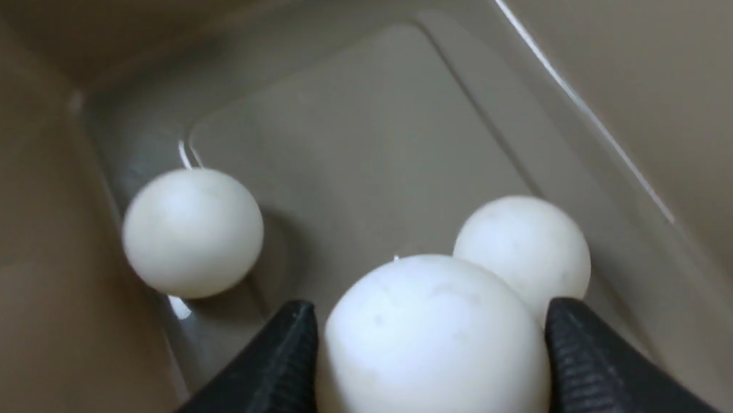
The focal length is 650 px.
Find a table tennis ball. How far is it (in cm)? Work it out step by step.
Pixel: (194, 219)
Edge pixels: (193, 170), (193, 297)
Apparent size = 297 - 170 = 127 px
Real size ≈ 3.7 cm
Depth = focal length × real size / apparent size = 650 × 3.7 / 127 = 18.9 cm
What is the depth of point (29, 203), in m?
0.183
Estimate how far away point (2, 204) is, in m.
0.172
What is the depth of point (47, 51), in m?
0.228
